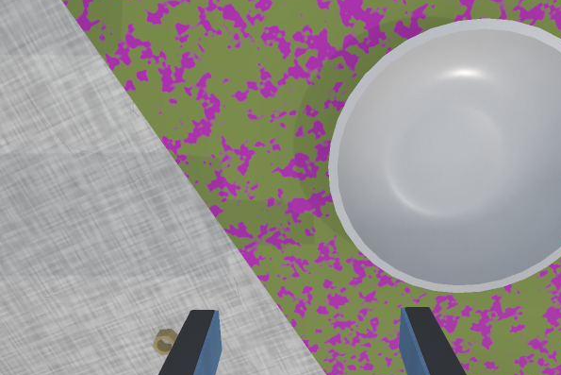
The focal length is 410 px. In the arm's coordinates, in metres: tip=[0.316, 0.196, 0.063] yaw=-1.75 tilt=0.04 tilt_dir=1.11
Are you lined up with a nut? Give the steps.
Nut: at (160, 344)
Where the gripper would land: (313, 234)
Error right in the image ≈ -0.069 m
Error up in the image ≈ -0.052 m
Image right, in the arm's axes = (cos(yaw), sin(yaw)) = (cos(-1.75), sin(-1.75)) = (-0.178, -0.984)
Image up, in the arm's axes = (-sin(yaw), cos(yaw)) = (0.984, -0.178)
Move = error right × image right + error up × image up = -0.069 × (-0.178, -0.984) + (-0.052) × (0.984, -0.178) = (-0.039, 0.077) m
New position = tip + move = (0.316, 0.196) + (-0.039, 0.077) = (0.277, 0.273) m
Distance to move = √((-0.039)² + 0.077²) = 0.086 m
Lined up (within 0.02 m)? 0.086 ≥ 0.02, so no
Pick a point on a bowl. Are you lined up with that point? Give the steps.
Bowl: at (470, 156)
Where the gripper would land: (313, 234)
Error right in the image ≈ 0.060 m
Error up in the image ≈ 0.034 m
Image right, in the arm's axes = (cos(yaw), sin(yaw)) = (cos(-1.75), sin(-1.75)) = (-0.178, -0.984)
Image up, in the arm's axes = (-sin(yaw), cos(yaw)) = (0.984, -0.178)
Move = error right × image right + error up × image up = 0.060 × (-0.178, -0.984) + 0.034 × (0.984, -0.178) = (0.023, -0.065) m
New position = tip + move = (0.316, 0.196) + (0.023, -0.065) = (0.339, 0.131) m
Distance to move = √(0.023² + (-0.065)²) = 0.069 m
Lined up (within 0.02 m)? 0.069 ≥ 0.02, so no
